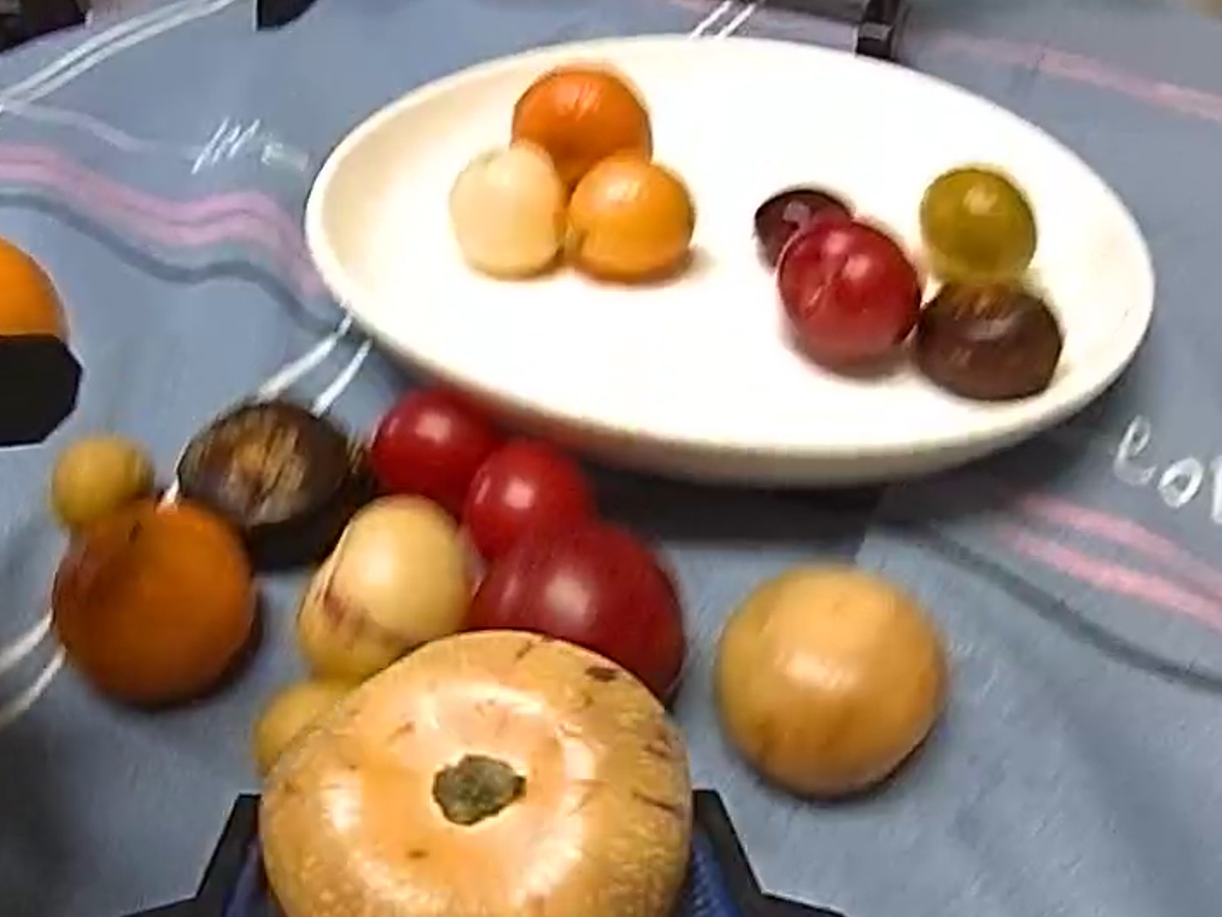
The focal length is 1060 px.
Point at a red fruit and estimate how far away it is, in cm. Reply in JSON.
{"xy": [599, 589], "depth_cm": 19.3}
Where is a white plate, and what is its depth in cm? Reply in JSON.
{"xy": [686, 379], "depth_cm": 27.6}
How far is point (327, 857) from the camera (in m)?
0.101
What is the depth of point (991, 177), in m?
0.278
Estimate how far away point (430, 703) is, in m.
0.110
